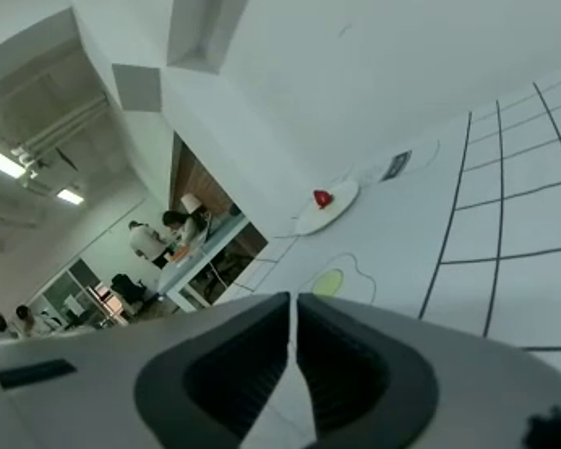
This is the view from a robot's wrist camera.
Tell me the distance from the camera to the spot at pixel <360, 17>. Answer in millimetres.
391 mm
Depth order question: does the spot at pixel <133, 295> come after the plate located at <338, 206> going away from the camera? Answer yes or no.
yes
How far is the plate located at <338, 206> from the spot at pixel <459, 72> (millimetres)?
370 mm
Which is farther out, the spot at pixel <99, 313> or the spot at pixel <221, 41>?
the spot at pixel <99, 313>
